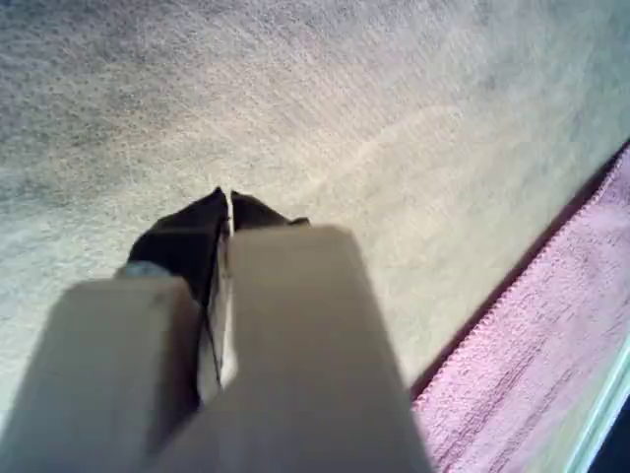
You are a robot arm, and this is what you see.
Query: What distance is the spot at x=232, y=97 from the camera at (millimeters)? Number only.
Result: 91
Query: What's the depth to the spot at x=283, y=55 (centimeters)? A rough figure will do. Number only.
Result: 9
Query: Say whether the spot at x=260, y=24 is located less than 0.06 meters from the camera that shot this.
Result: No.
